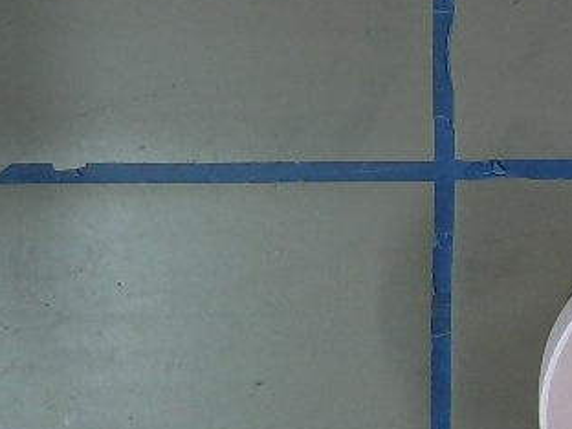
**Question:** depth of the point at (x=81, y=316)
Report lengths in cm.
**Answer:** about 43.9 cm

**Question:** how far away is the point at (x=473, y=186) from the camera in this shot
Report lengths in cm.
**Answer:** about 40.8 cm

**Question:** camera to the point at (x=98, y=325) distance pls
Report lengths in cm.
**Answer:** about 44.0 cm

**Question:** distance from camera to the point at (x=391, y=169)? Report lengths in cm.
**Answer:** about 41.0 cm

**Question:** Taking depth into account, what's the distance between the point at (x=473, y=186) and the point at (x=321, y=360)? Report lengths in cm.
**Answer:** about 11.7 cm

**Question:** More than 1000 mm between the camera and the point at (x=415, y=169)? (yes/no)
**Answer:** no

